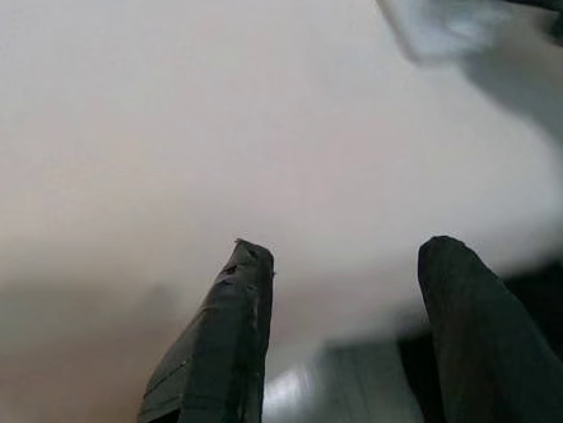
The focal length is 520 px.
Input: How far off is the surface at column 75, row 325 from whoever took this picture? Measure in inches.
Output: 7.6 in
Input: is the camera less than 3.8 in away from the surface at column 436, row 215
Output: No
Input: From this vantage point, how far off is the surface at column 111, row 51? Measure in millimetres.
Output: 213 mm
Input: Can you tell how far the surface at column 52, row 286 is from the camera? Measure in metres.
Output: 0.190 m
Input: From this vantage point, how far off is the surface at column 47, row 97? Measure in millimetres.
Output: 204 mm
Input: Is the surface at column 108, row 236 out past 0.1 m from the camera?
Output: Yes
